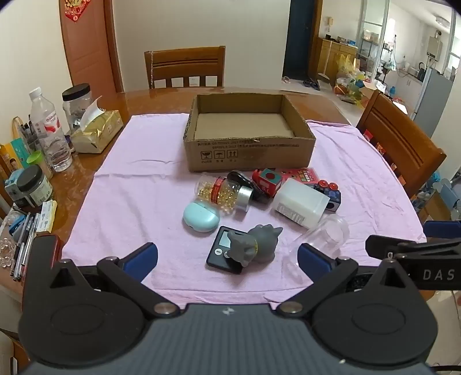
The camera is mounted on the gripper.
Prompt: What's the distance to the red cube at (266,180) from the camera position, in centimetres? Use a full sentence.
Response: From the lens, the red cube at (266,180) is about 35.2 centimetres away.

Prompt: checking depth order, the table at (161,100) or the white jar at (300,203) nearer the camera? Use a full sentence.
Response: Of the table at (161,100) and the white jar at (300,203), the lower depth value goes to the white jar.

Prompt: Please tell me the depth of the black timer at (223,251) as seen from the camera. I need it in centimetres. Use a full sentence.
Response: The black timer at (223,251) has a depth from the camera of 30.4 centimetres.

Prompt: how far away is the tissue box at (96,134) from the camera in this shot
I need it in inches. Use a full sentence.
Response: The tissue box at (96,134) is at a depth of 17.5 inches.

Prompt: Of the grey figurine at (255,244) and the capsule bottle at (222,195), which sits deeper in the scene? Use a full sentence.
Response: Of the grey figurine at (255,244) and the capsule bottle at (222,195), the one farther from the camera is the capsule bottle.

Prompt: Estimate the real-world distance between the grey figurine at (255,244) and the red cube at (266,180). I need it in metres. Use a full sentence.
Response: Going straight from the grey figurine at (255,244) to the red cube at (266,180) covers 0.123 metres.

